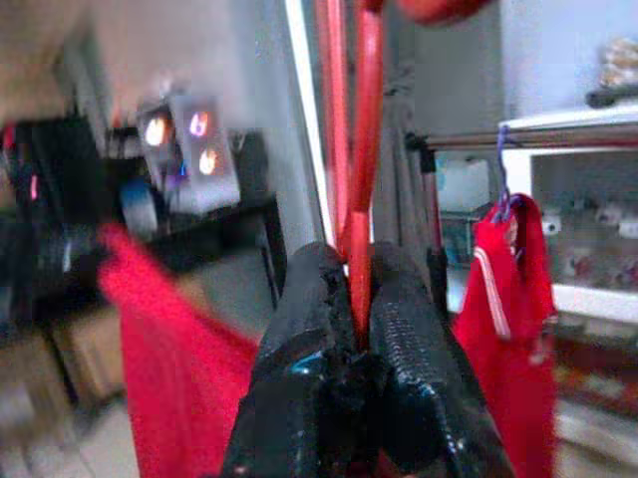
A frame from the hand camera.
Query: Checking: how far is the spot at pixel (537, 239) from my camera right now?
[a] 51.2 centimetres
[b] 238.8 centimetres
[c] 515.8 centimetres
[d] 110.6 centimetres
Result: a
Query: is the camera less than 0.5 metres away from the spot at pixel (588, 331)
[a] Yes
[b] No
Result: b
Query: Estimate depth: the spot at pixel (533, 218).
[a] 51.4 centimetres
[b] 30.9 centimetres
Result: a
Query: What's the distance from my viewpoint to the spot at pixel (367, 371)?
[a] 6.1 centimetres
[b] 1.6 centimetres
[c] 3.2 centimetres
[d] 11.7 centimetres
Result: a
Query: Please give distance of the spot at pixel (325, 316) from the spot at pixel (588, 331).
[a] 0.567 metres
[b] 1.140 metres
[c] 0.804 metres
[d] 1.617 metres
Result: b
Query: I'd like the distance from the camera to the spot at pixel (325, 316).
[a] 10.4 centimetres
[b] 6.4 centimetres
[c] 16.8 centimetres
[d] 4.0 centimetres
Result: b
